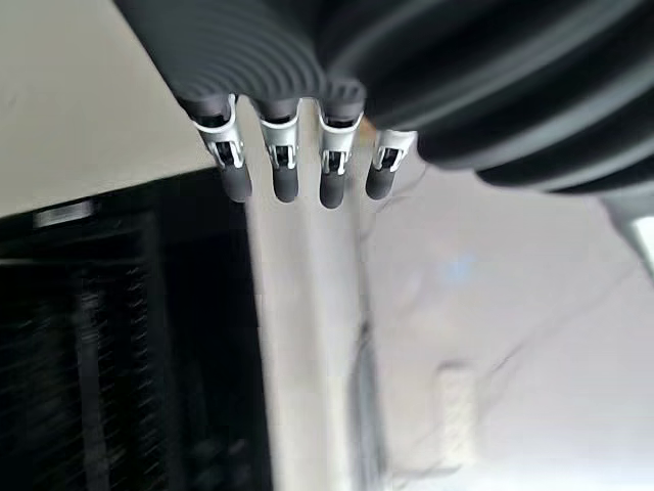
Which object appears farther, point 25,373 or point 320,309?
point 25,373

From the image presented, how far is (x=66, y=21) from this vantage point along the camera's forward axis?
0.974 ft

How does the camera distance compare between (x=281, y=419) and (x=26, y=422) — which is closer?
(x=281, y=419)

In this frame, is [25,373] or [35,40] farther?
[25,373]

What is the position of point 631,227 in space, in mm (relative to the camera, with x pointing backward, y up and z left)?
(-302, 36, -285)

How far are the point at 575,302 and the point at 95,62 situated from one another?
754 mm

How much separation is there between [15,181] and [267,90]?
15.84 inches

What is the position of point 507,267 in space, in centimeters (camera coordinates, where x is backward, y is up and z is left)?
(-58.7, -0.5, -32.2)

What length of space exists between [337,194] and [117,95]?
0.270 m

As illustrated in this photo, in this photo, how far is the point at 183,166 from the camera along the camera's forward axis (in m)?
0.282

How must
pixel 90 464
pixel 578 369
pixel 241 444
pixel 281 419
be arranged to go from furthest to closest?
pixel 578 369
pixel 90 464
pixel 241 444
pixel 281 419

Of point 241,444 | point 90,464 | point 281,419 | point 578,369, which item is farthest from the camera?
point 578,369

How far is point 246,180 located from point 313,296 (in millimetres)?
110

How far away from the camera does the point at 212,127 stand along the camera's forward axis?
10.8 cm

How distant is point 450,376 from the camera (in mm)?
622

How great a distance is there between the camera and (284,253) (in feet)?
0.751

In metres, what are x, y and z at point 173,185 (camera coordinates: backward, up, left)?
(-0.285, 0.071, 0.142)

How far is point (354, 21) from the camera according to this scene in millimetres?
47

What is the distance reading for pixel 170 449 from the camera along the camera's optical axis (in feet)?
1.009

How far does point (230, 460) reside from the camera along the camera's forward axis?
11.15 inches

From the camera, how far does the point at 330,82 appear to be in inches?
2.38

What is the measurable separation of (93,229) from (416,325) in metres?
0.532

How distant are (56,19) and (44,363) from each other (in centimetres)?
35.8
